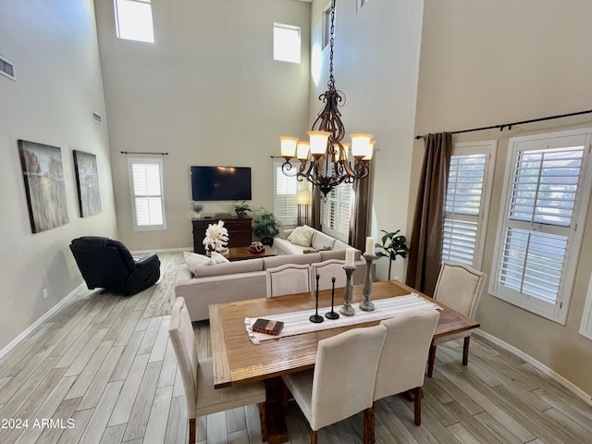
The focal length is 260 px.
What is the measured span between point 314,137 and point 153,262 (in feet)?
11.3

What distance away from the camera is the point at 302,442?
1775mm

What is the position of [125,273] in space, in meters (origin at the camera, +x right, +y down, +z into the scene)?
(-2.48, 0.75, 3.84)

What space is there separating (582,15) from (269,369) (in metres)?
3.48

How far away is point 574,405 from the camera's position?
6.88 ft

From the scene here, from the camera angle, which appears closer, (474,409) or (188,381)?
(188,381)

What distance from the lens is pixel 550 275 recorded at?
2367 millimetres

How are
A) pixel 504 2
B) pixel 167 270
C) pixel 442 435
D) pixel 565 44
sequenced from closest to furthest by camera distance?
pixel 442 435 → pixel 565 44 → pixel 504 2 → pixel 167 270

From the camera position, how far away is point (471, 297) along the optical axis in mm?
2316

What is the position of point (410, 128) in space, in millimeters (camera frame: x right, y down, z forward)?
(1617, -1329, 3744)

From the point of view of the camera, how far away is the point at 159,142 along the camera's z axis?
19.8 ft

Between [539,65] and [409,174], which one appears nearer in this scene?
[539,65]

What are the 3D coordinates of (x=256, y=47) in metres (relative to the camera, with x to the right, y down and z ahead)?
(-0.95, -4.19, 6.36)

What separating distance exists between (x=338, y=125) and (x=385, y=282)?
169 cm

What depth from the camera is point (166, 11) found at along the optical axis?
18.7 feet

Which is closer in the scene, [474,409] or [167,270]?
[474,409]

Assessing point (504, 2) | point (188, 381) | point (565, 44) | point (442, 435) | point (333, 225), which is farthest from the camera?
point (333, 225)

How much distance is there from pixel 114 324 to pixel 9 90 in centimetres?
280

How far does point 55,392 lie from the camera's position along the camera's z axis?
217 cm

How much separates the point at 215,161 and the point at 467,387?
6151mm

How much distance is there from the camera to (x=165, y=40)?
5.79m

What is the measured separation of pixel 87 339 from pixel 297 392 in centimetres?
263

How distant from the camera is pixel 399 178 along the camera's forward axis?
4035 millimetres
